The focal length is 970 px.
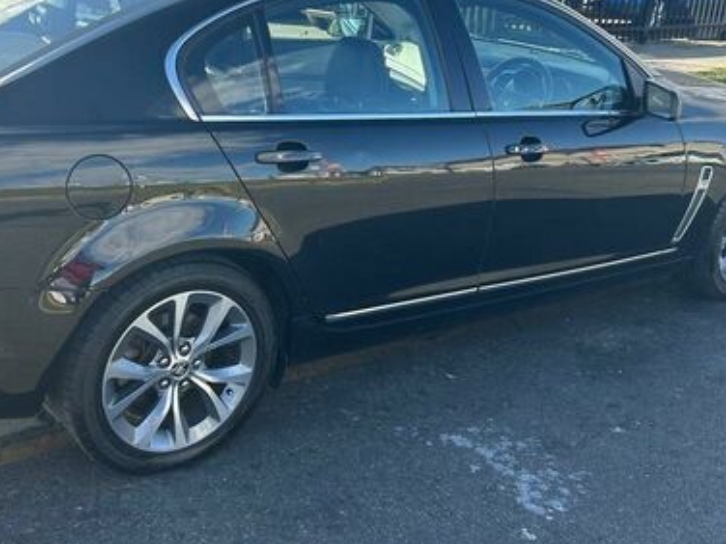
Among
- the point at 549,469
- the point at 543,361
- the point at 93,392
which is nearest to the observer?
the point at 93,392

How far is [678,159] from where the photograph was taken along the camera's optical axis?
14.4 feet

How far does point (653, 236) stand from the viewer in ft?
14.5

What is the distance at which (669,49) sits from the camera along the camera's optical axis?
13.3 metres

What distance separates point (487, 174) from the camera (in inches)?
143

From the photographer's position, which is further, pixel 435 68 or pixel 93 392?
pixel 435 68

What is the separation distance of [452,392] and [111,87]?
6.13 ft

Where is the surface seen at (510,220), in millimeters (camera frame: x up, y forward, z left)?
(200, 3782, -564)

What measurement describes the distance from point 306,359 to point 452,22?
1.37 metres

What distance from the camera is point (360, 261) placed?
3384 mm

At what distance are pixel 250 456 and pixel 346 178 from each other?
3.27 feet

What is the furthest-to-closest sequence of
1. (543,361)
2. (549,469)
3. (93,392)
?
(543,361) → (549,469) → (93,392)

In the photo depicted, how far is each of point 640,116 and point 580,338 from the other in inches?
40.4

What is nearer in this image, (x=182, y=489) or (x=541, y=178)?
(x=182, y=489)

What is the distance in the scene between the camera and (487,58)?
3788 mm

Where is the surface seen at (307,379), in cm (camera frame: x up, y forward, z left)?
(-43, 389, 22)

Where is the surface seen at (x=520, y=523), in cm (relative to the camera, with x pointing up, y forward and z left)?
(-78, 313, -48)

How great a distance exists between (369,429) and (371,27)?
1460mm

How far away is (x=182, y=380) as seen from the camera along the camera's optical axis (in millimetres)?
3082

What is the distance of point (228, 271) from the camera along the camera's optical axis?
3.05 meters

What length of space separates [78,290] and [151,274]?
24 cm

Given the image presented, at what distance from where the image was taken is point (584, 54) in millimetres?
4159
